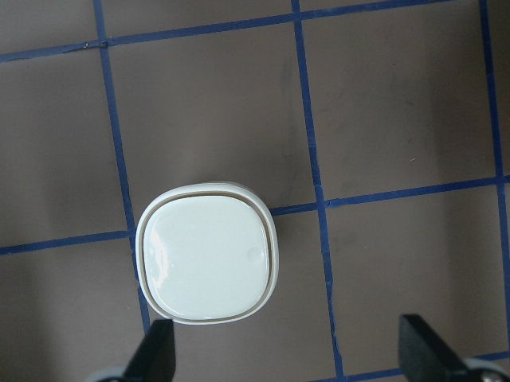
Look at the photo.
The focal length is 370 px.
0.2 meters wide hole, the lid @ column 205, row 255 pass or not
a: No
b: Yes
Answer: b
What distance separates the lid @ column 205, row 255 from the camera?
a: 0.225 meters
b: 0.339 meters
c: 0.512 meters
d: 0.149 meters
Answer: b
